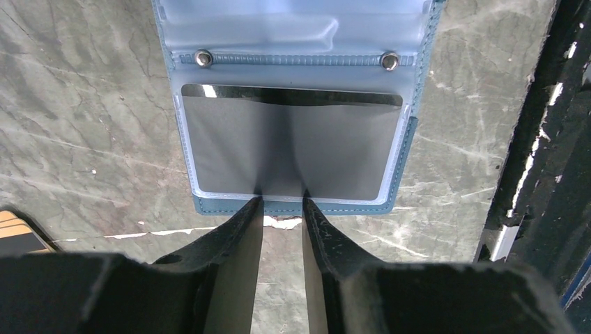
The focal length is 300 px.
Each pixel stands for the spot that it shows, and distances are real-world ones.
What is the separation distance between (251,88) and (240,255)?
0.204 ft

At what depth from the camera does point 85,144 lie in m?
0.14

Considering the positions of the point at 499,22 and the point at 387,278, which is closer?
the point at 387,278

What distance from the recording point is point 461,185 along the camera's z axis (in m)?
0.16

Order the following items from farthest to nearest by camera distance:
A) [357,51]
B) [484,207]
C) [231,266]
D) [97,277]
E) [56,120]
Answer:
1. [484,207]
2. [56,120]
3. [357,51]
4. [231,266]
5. [97,277]

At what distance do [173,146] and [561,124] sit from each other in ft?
0.60

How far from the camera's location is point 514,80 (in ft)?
0.42

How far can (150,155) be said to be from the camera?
143 millimetres

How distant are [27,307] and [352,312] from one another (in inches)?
1.50

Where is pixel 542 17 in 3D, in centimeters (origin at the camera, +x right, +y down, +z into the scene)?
(9.7, -5.9, 11.6)

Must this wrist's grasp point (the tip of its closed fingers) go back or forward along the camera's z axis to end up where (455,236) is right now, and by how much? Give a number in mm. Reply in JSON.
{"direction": "forward", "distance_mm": 29}

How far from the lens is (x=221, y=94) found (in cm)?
11.6

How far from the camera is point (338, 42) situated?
111 millimetres

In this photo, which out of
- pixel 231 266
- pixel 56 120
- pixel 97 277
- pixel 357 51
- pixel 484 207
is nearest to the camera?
pixel 97 277

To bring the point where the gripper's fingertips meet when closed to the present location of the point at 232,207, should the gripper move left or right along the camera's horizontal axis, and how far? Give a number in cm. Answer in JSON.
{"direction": "left", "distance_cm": 2.5}

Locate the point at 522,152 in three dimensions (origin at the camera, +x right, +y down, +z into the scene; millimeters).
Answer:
(114, -8, 149)

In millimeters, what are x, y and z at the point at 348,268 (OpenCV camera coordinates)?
(12, 22, 67)

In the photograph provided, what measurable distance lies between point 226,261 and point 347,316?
0.04 metres

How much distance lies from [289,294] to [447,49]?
16.9 centimetres

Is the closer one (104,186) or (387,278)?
(387,278)

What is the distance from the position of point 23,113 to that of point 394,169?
6.53 inches

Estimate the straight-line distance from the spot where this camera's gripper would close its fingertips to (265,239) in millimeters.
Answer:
36

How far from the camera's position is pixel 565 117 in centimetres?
13.8

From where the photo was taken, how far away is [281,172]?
0.446 ft

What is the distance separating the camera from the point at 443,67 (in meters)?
0.12

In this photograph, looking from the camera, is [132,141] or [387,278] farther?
[132,141]

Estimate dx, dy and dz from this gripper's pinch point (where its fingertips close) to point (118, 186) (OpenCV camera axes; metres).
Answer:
(-0.083, -0.009, 0.003)
